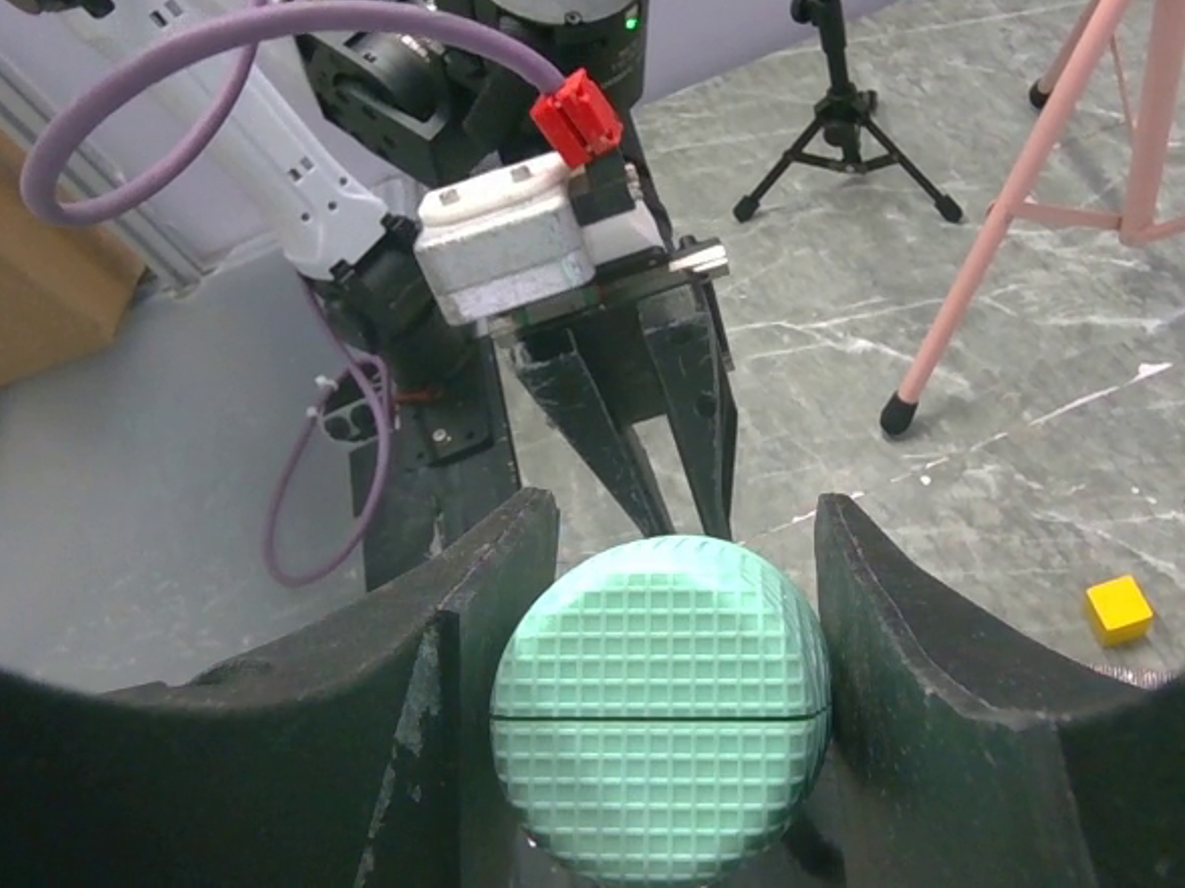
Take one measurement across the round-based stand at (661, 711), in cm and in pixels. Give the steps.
Real span ≈ 3.9 cm
Edge pixels: (492, 711), (829, 711)
Apparent span = 829 - 492 = 337 px
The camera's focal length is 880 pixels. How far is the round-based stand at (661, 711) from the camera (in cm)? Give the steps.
Depth = focal length × real span / apparent span = 880 × 3.9 / 337 = 10.2 cm
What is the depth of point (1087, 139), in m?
0.697
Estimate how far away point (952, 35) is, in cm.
82.4
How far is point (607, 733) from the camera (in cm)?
10.0
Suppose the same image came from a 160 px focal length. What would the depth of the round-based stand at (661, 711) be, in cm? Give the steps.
Depth = focal length × real span / apparent span = 160 × 3.9 / 337 = 1.9 cm
